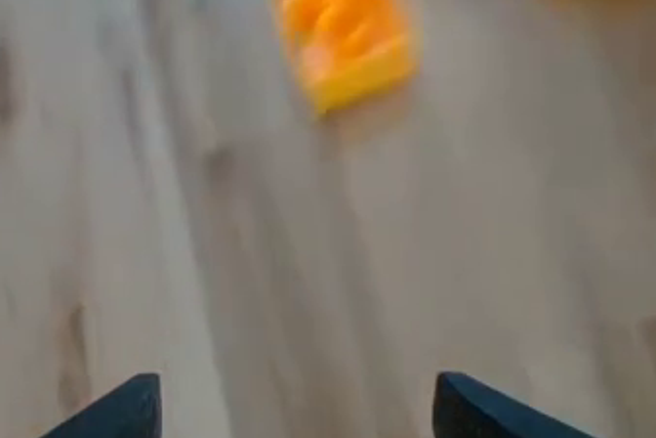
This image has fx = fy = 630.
[request] L/R offset to the orange block from the tips (mm)?
[reply] right 16
[request] vertical gripper-frame offset to the orange block (mm)?
[reply] up 64
[request] What is the projected distance from the fingertips to the orange block along the approach direction (mm)?
[reply] 103
